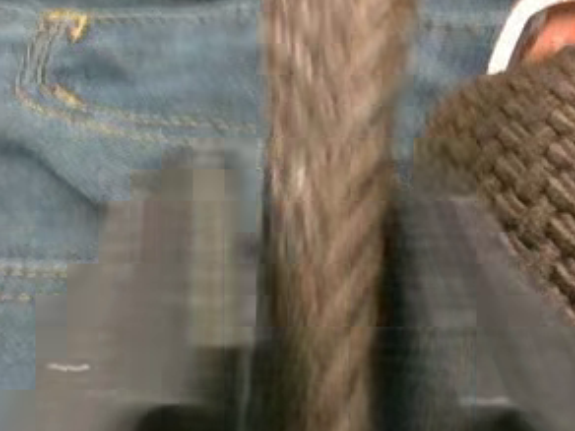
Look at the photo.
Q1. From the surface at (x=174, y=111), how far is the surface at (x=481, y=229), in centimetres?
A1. 13.5

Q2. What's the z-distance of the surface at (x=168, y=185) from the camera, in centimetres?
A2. 7.8

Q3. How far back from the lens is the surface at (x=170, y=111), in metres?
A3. 0.196

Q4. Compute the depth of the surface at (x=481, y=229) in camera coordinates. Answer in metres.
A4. 0.072

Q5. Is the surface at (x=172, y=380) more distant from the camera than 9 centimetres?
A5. No

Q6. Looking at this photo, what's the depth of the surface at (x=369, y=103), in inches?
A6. 2.6

